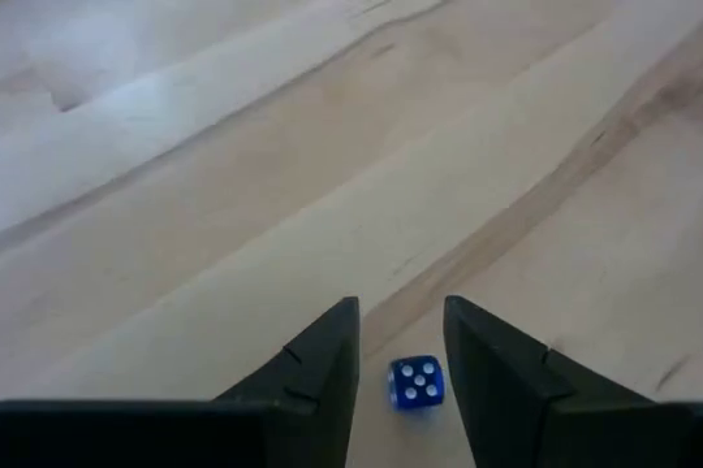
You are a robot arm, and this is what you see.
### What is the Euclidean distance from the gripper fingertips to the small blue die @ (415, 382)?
24 millimetres.

